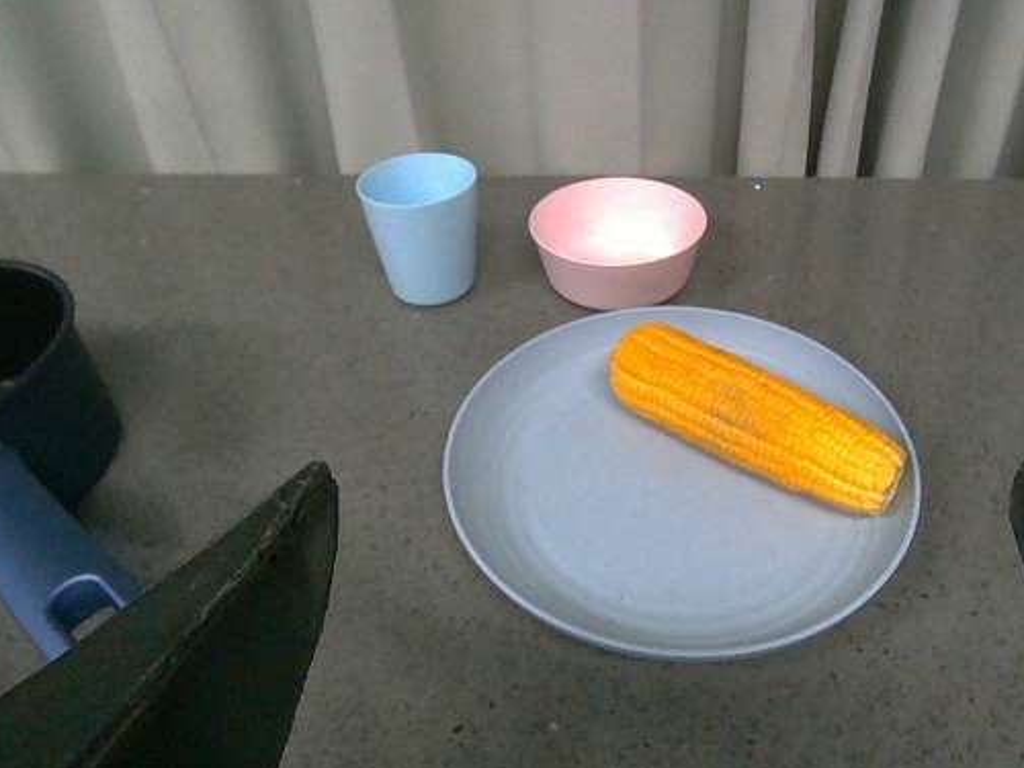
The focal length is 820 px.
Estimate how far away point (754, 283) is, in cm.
57.5
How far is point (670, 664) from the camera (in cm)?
33.0
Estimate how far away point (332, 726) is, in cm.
31.0
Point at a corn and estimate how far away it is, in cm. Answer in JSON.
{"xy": [715, 400], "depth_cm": 39.9}
